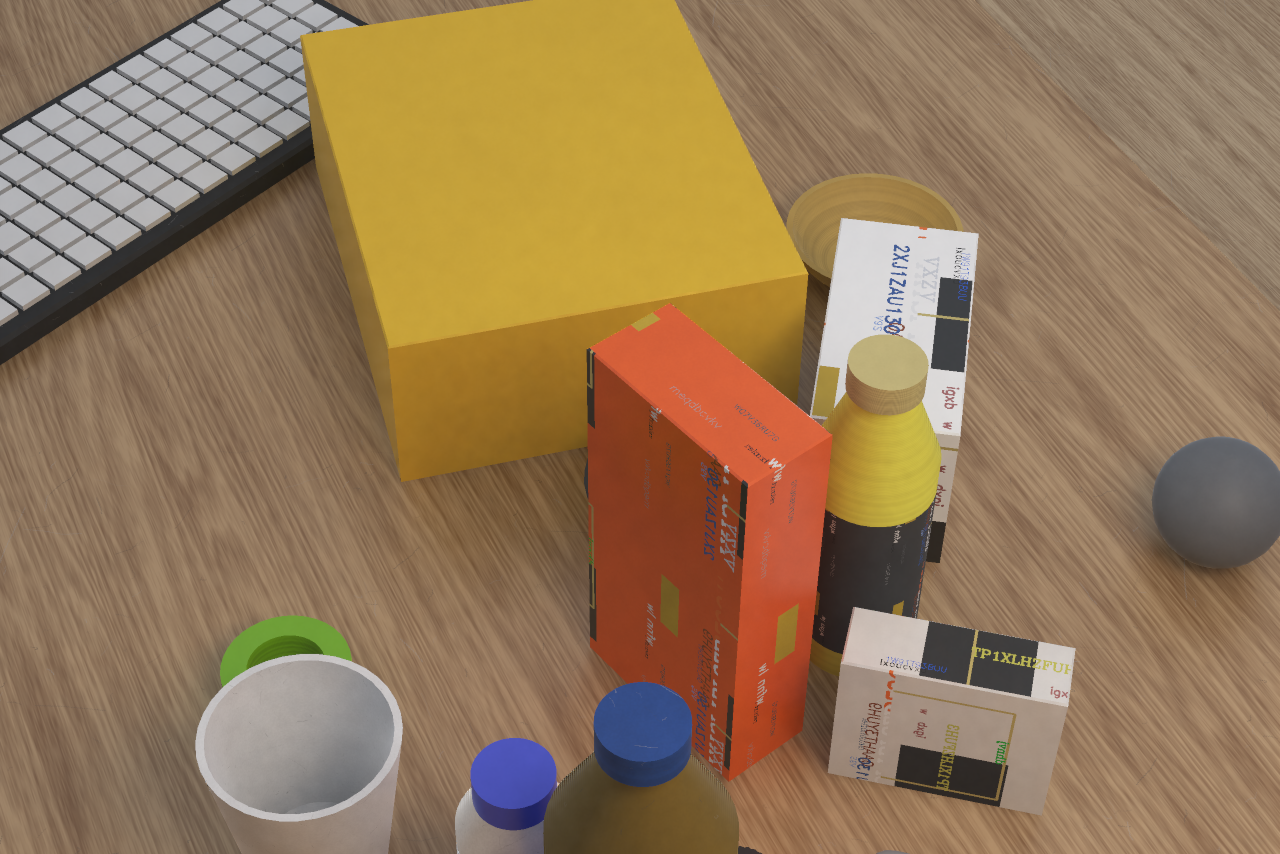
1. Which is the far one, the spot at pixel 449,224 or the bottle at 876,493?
the spot at pixel 449,224
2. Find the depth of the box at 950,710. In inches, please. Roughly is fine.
33 in
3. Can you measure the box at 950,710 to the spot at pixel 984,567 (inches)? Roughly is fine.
5 in
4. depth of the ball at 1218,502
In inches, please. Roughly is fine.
36 in
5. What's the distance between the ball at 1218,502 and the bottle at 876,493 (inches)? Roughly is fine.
7 in
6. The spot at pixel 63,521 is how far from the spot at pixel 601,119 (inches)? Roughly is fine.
12 in
